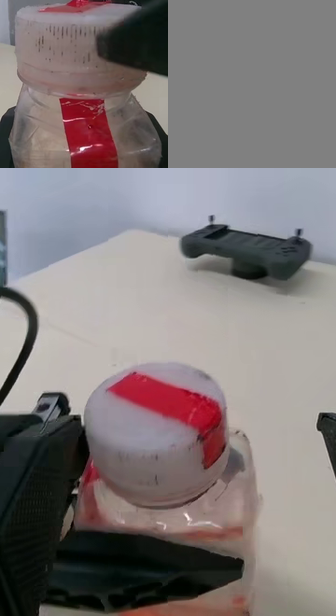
Estimate how far from the lens pixel (94, 60) is. Answer in a sentence.
Answer:
Pixel (94, 60) sits about 2.4 in away.
Work out how far pixel (146, 28) is from the camera's viewpoint. Answer in a sentence.
Answer:
Pixel (146, 28) sits about 2.4 in away.
What's the z-distance of pixel (148, 34) from the camera? Tell me briefly.
Answer:
2.4 in or so.
Camera-wise, pixel (4, 1) or pixel (52, 93), which is closer? Tell me briefly.
Answer:
Closer: pixel (52, 93)
